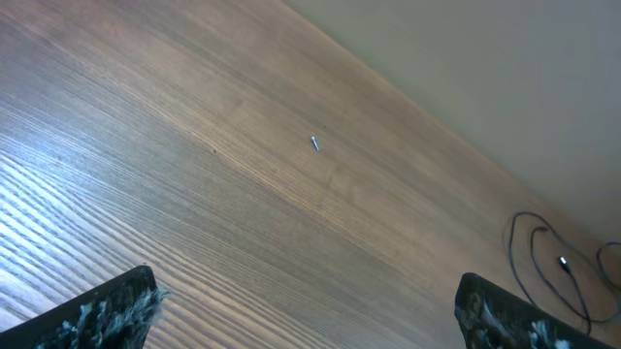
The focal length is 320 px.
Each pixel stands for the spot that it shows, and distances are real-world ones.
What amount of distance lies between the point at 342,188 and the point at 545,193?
58.4cm

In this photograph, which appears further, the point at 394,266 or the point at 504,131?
the point at 504,131

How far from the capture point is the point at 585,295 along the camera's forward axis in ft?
2.051

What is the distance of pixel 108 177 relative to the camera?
12.14 inches

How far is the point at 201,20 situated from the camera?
18.60 inches

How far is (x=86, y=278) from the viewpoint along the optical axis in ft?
0.866

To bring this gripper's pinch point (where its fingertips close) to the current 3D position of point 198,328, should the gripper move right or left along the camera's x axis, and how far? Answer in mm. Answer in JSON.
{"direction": "left", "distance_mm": 102}

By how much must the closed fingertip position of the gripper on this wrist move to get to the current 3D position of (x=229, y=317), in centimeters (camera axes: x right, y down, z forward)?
(-7.8, 10.4, 20.7)

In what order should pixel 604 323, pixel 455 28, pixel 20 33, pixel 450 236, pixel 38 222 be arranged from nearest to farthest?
pixel 38 222 → pixel 20 33 → pixel 450 236 → pixel 455 28 → pixel 604 323

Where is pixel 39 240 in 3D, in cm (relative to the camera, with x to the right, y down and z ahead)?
(-22.8, 5.5, 26.1)

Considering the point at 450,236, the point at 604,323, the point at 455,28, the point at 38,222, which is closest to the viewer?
the point at 38,222

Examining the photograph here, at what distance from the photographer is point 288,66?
51.8cm

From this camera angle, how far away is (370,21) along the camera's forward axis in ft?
1.942

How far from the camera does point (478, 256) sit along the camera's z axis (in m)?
0.525

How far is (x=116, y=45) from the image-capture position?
0.384m

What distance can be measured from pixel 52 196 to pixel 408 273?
413 millimetres

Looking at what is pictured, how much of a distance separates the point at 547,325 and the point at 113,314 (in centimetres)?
9.6

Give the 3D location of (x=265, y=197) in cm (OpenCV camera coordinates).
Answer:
(-5.6, 2.7, 38.3)

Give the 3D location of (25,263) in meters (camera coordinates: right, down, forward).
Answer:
(-0.229, 0.071, 0.250)

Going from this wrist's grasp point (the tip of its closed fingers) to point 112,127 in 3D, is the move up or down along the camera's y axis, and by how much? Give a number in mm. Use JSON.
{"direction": "up", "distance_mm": 85}

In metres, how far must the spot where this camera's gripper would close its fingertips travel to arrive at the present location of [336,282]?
0.297

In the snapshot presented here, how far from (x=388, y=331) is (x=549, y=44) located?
52.9 centimetres

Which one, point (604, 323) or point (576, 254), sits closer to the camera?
point (604, 323)

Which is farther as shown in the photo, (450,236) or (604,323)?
(604,323)

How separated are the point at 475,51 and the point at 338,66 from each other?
0.251 metres

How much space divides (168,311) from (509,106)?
26.50 inches

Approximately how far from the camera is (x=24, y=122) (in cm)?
29.7
